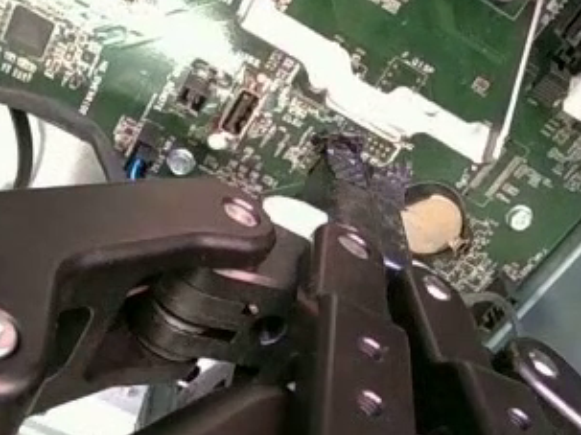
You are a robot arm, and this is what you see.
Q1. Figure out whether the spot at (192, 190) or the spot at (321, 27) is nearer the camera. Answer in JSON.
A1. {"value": "spot at (192, 190)"}

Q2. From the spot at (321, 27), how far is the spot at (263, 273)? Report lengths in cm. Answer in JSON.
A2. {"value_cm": 10.4}

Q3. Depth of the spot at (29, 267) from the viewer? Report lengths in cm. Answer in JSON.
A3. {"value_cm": 8.1}

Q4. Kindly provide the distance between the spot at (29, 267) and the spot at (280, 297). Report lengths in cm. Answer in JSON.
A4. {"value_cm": 4.2}

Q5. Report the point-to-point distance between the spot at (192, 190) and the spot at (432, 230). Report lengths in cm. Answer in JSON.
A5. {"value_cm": 12.2}

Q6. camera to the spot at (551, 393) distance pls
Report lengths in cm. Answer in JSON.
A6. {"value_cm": 11.2}

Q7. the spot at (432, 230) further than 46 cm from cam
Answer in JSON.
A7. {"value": false}

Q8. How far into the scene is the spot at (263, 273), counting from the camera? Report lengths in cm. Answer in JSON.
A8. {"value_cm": 11.5}

